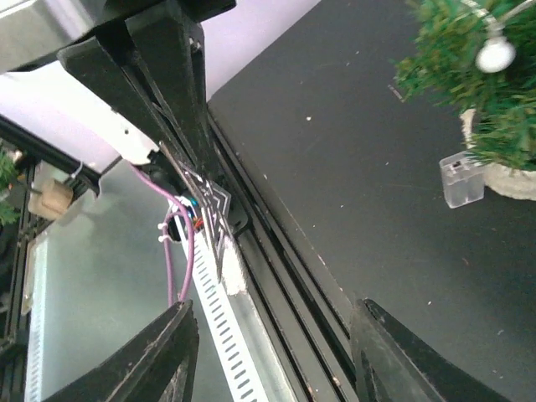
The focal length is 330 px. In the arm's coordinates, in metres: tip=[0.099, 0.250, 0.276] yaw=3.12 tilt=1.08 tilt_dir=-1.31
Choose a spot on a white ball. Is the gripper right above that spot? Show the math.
White ball: pixel (496, 56)
Spot straight below the gripper: (409, 376)
Offset right in the picture ≈ 0.100 m
Offset up in the picture ≈ 0.132 m
Picture right, in the arm's axes = (cos(yaw), sin(yaw)) = (cos(3.12), sin(3.12)) = (-1.000, 0.022)
Picture up, in the arm's axes = (-sin(yaw), cos(yaw)) = (-0.022, -1.000)
Move = offset right × picture right + offset up × picture up = 0.100 × (-1.000, 0.022) + 0.132 × (-0.022, -1.000) = (-0.103, -0.130) m
Goal = tip + move = (0.099, 0.250) + (-0.103, -0.130) = (-0.004, 0.120) m
Length of the move = √((-0.103)² + (-0.130)²) = 0.166 m
Lined up (within 0.02 m)? 0.166 ≥ 0.02, so no
